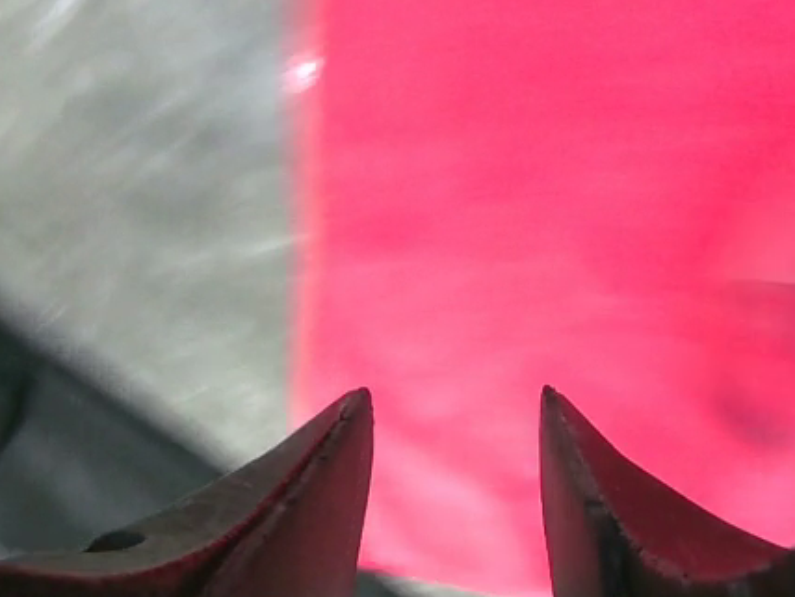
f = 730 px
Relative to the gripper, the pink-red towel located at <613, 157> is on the right.
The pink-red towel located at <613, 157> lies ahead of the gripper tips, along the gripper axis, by 4 inches.
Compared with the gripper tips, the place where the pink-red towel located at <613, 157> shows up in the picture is higher.
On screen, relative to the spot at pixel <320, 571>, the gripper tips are higher.
